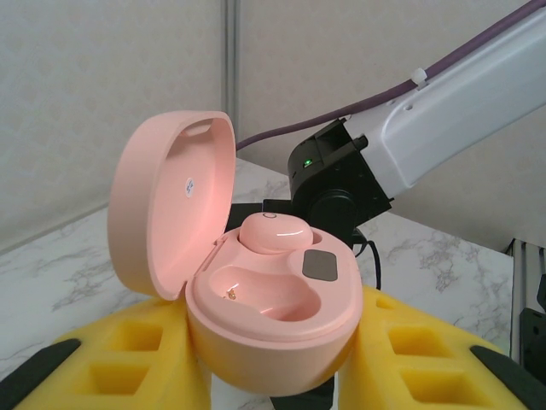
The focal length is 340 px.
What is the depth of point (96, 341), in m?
0.062
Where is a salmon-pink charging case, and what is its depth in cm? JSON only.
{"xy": [266, 348], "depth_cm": 5.9}
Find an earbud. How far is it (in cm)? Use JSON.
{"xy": [268, 234], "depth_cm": 9.1}
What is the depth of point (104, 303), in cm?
46.6
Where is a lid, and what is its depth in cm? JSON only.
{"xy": [169, 207], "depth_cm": 7.9}
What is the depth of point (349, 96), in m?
0.751
